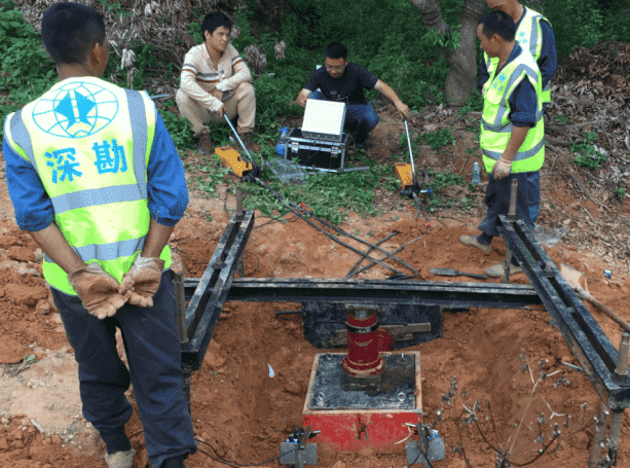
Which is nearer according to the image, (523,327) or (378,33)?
(523,327)

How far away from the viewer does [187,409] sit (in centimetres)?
291

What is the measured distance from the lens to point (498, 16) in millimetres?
4350

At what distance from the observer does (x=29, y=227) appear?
246 centimetres

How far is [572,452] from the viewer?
345 centimetres

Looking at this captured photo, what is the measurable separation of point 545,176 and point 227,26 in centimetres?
361

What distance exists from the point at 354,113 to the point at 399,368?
346cm

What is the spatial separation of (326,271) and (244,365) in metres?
1.12

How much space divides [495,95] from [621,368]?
92.9 inches

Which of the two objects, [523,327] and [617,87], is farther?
[617,87]

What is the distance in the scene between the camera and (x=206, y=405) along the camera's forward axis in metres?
3.99

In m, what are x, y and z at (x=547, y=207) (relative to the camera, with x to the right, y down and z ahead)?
(2.20, -0.25, 6.02)

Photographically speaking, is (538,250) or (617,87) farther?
(617,87)

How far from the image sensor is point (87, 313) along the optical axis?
8.62ft

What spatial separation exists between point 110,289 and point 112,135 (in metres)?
0.60

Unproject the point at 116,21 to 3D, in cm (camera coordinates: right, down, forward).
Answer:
(-245, -263, 801)

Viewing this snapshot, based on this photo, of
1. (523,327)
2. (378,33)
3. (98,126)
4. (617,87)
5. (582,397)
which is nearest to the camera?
(98,126)

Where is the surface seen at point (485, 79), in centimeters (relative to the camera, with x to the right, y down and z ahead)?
(133, -120, 498)

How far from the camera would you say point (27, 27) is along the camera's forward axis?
769 cm

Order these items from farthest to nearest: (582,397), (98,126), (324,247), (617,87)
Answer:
(617,87)
(324,247)
(582,397)
(98,126)

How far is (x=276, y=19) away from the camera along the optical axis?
962 centimetres

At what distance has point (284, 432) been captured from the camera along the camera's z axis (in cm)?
432

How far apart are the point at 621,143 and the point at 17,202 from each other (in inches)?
251
